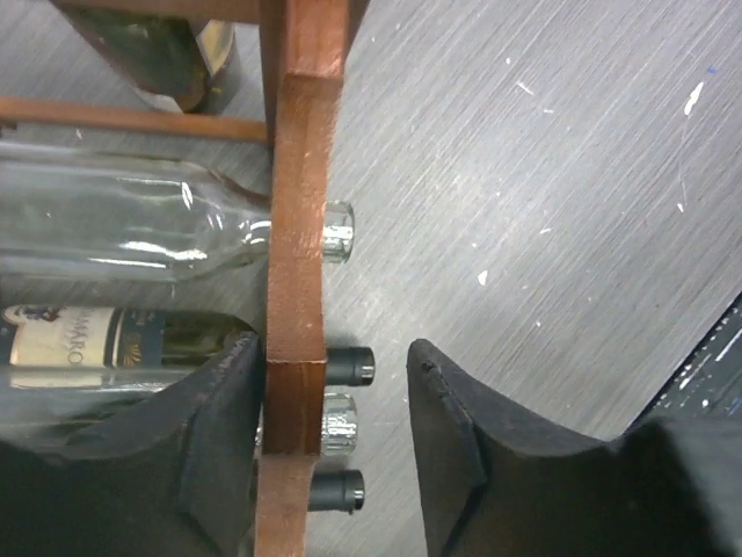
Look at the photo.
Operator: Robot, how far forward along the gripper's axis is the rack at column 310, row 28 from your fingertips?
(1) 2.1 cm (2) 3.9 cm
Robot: 2
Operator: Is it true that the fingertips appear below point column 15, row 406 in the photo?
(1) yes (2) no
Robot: 2
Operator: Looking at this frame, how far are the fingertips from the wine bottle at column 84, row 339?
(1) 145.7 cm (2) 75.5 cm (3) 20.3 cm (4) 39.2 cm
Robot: 3
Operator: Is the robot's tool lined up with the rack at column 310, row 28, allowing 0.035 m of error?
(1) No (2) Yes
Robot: 1
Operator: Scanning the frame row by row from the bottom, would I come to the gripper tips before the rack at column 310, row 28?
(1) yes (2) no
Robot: 1
